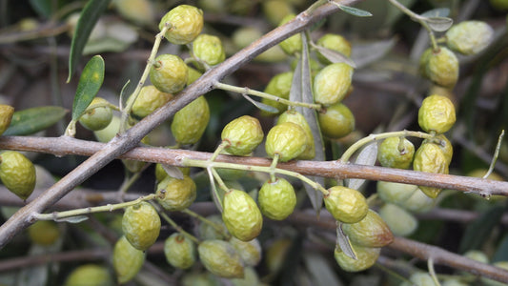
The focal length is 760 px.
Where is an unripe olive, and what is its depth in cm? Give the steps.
Position in the image: (430, 164)
Edge pixels: (428, 143), (433, 197)
Size in pixels = sqrt((433 - 428)^2 + (197 - 143)^2) = 54 px
Real size: about 1.9 cm
Depth = focal length * real size / size in pixels = 760 * 1.9 / 54 = 26.7 cm
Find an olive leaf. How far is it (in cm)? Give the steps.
Position in the image: (310, 114)
Edge pixels: (302, 32), (319, 210)
Size in pixels = sqrt((319 - 302)^2 + (210 - 32)^2) = 179 px
Real size: about 7.0 cm
Depth = focal length * real size / size in pixels = 760 * 7.0 / 179 = 29.7 cm
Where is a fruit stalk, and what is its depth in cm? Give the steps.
Position in the image: (91, 210)
Edge pixels: (33, 217), (154, 197)
Size in pixels = sqrt((154 - 33)^2 + (217 - 197)^2) = 123 px
Real size: about 4.1 cm
Depth = focal length * real size / size in pixels = 760 * 4.1 / 123 = 25.3 cm
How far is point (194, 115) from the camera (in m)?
0.281
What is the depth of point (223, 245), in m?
0.297
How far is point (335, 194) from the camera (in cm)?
25.2
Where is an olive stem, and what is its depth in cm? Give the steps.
Position in the image: (253, 168)
Edge pixels: (182, 160), (327, 191)
Size in pixels = sqrt((327 - 182)^2 + (191 - 160)^2) = 148 px
Real size: about 5.0 cm
Depth = focal length * real size / size in pixels = 760 * 5.0 / 148 = 25.7 cm
